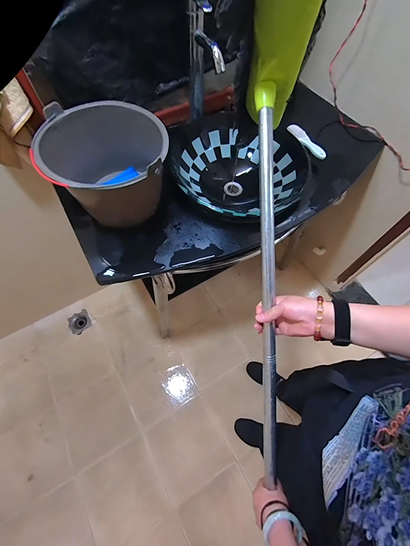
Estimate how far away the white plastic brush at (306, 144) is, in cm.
75.4
